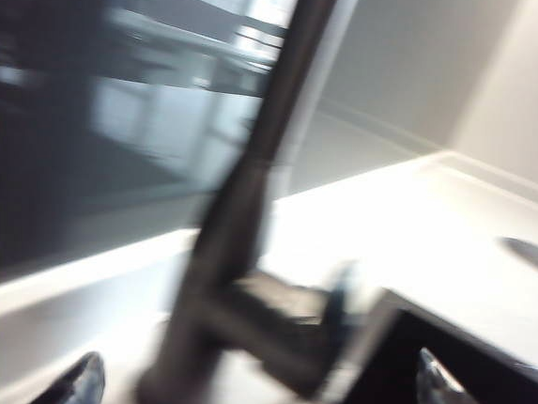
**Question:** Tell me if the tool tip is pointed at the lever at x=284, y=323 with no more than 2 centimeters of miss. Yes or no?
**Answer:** no

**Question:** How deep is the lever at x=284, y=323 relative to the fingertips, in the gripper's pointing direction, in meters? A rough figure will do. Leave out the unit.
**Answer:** 0.07

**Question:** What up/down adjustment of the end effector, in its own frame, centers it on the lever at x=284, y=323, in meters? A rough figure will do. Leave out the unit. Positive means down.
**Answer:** 0.05

